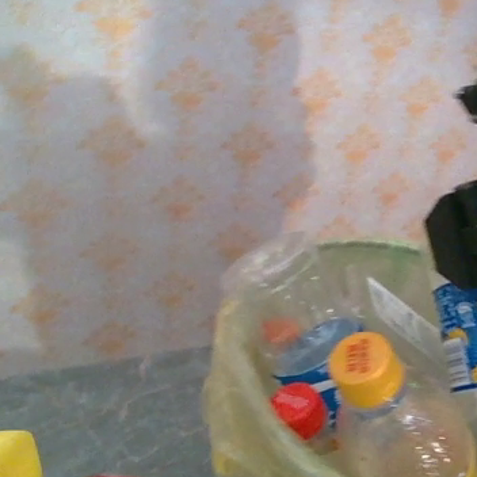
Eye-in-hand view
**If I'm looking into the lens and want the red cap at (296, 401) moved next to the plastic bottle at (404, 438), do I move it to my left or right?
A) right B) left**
B) left

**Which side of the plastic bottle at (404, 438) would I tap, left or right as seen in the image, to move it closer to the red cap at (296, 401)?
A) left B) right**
B) right

